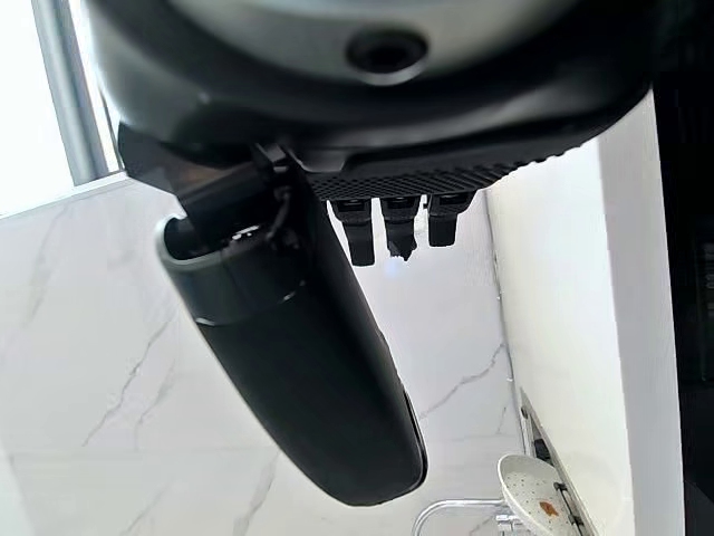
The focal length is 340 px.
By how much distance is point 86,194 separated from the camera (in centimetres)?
85.7

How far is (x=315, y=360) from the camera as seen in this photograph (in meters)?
0.067

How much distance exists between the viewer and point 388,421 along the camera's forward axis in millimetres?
81

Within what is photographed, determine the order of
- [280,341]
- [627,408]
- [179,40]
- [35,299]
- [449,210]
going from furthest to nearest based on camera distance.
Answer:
[35,299] > [627,408] > [449,210] > [280,341] > [179,40]

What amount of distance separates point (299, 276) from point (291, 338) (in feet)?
0.041

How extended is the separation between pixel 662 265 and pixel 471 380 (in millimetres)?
587

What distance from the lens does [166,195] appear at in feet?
2.671

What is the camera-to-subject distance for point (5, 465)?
3.500 feet

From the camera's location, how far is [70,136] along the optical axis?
90.6cm

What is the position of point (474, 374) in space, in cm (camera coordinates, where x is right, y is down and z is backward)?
(26.6, 21.7, -75.6)

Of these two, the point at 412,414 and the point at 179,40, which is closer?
the point at 179,40

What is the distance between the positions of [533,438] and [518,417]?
13.7 centimetres

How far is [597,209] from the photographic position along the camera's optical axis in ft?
0.770

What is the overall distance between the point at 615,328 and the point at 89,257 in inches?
43.01

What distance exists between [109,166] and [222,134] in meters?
1.108

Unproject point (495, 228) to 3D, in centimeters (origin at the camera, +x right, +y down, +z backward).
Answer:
(27.0, -9.6, -65.0)

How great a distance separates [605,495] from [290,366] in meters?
0.380

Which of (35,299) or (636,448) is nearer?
(636,448)

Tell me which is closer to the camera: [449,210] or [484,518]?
[449,210]

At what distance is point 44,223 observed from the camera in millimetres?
892

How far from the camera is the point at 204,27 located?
0.038 meters

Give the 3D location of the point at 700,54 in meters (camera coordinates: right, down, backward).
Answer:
(0.233, -0.151, -0.221)

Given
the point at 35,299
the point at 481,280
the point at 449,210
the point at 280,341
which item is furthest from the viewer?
the point at 35,299
